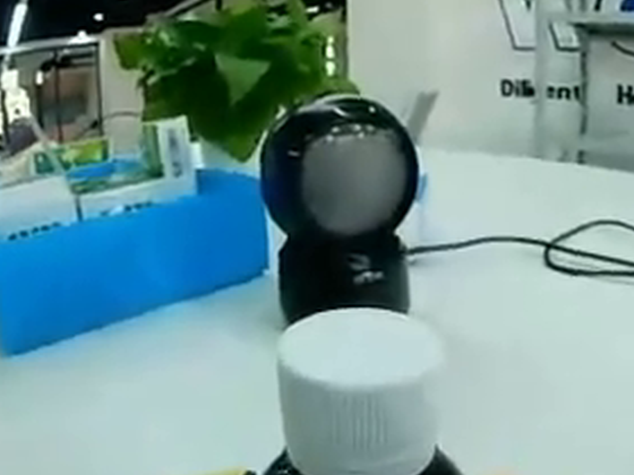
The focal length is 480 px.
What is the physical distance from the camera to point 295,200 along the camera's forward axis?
10.12 inches

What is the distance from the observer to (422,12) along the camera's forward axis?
8.710 feet

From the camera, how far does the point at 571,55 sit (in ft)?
7.077

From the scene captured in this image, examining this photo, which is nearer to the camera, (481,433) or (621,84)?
(481,433)

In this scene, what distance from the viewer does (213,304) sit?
13.24 inches

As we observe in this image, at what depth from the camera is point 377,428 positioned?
7.4 centimetres

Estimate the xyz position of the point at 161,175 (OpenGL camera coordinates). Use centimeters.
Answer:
(-13.2, 5.3, -39.1)

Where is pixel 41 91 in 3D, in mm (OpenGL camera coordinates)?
(-3673, 1908, -5375)

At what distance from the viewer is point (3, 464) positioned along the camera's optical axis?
173mm

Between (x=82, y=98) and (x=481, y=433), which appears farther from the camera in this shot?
(x=82, y=98)

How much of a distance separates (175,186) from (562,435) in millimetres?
334

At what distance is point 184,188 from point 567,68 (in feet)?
8.074

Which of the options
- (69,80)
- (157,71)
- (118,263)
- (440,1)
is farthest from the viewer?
(69,80)

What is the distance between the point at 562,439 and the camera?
0.170 meters

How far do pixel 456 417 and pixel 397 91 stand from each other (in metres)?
2.975

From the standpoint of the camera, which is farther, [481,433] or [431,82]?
[431,82]

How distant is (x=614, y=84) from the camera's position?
2.042 meters

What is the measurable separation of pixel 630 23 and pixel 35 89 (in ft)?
20.938

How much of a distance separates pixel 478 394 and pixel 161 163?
0.305m

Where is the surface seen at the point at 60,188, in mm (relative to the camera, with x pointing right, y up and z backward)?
(-199, 38, -331)

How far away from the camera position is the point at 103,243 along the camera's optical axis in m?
0.297

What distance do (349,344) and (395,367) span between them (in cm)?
1.0

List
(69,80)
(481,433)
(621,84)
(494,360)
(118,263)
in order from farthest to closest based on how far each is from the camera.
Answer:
(69,80) > (621,84) > (118,263) > (494,360) > (481,433)
